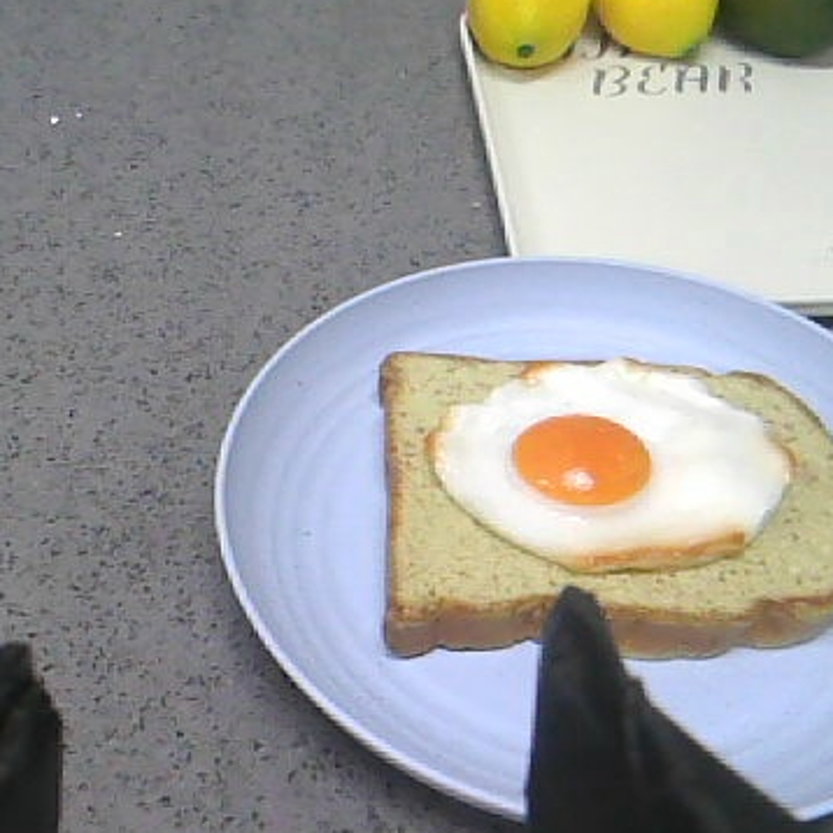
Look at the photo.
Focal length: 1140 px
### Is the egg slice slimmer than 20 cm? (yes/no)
Yes

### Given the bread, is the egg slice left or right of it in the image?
Right

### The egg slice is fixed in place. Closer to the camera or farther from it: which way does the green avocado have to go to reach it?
Closer

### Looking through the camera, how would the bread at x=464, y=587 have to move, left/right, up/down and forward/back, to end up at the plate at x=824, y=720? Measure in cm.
9.7 cm to the right; 3.5 cm down; 1.1 cm back

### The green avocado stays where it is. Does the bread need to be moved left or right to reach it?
Right

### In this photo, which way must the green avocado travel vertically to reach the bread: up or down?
Down

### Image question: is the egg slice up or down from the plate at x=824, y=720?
Up

